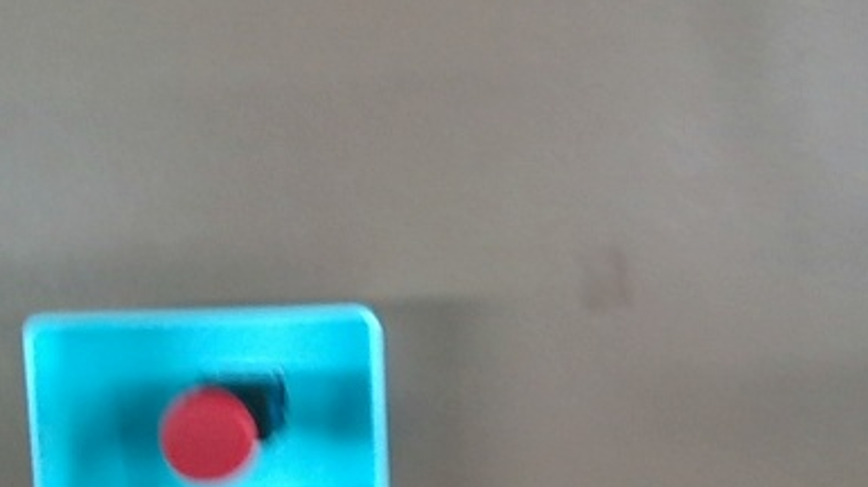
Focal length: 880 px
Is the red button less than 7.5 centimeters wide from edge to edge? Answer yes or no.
yes
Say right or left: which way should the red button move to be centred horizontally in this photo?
right
